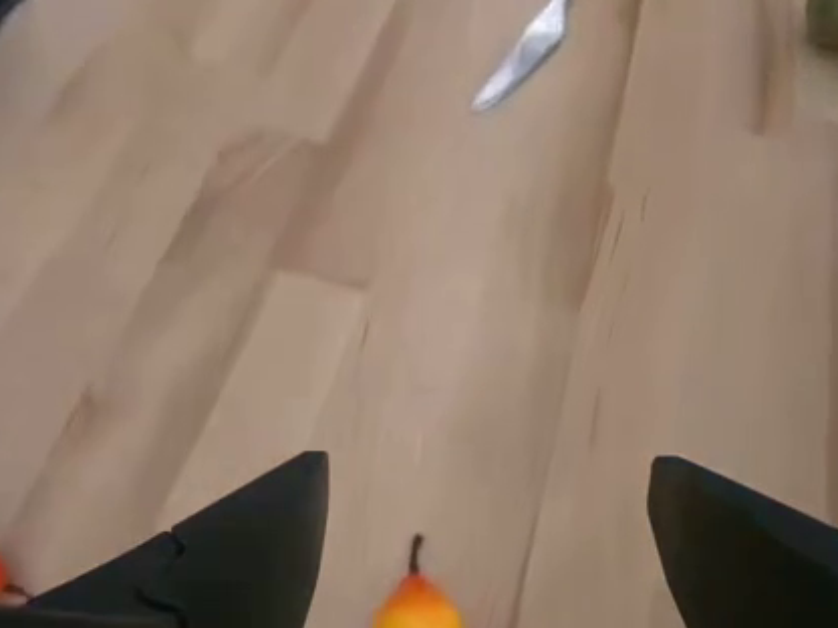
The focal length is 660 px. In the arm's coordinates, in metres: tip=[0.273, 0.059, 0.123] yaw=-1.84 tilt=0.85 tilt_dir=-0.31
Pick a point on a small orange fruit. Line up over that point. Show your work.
Small orange fruit: at (420, 622)
Where the gripper would land: (450, 592)
Offset right in the image ≈ -0.009 m
Offset up in the image ≈ -0.011 m
Image right, in the arm's axes = (cos(yaw), sin(yaw)) = (cos(-1.84), sin(-1.84)) = (-0.266, -0.964)
Image up, in the arm's axes = (-sin(yaw), cos(yaw)) = (0.964, -0.266)
Move = offset right * image right + offset up * image up = -0.009 * (-0.266, -0.964) + (-0.011) * (0.964, -0.266) = (-0.008, 0.012) m
New position = tip + move = (0.273, 0.059) + (-0.008, 0.012) = (0.265, 0.071) m
Distance to move = sqrt((-0.008)^2 + 0.012^2) = 0.014 m
Lined up before the move (within 0.02 m)? 0.014 < 0.02, so yes
